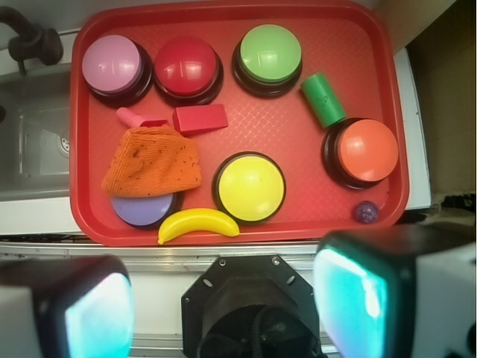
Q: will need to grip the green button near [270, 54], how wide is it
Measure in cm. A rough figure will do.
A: 7 cm wide.
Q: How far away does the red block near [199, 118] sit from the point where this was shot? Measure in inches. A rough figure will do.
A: The camera is 11 in from the red block near [199, 118].
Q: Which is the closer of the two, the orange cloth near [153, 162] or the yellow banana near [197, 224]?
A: It looks like the orange cloth is nearer.
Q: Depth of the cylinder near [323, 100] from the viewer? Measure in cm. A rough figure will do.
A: The cylinder near [323, 100] sits about 28 cm away.
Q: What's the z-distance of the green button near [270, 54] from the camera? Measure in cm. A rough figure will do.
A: It's roughly 27 cm from the lens.
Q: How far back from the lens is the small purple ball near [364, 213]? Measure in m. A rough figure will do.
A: Maybe 0.29 m.
